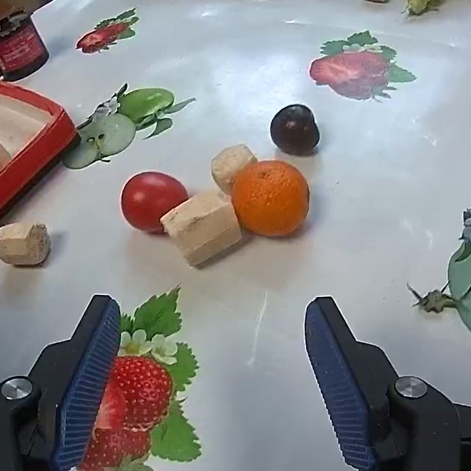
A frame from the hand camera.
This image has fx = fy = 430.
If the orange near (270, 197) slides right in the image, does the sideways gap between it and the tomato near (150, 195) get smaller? no
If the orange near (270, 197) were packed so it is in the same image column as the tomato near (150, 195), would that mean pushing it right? no
